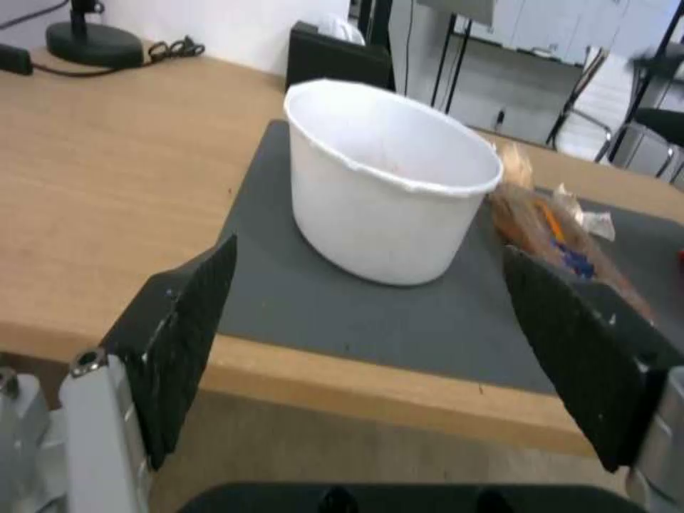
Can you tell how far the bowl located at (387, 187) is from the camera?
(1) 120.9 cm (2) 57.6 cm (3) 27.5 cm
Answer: 3
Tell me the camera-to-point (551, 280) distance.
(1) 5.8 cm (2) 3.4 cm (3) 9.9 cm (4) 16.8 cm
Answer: 3
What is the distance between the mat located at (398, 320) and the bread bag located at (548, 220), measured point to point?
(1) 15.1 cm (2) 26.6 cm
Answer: 2
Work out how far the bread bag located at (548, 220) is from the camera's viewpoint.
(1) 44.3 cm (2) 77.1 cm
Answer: 1
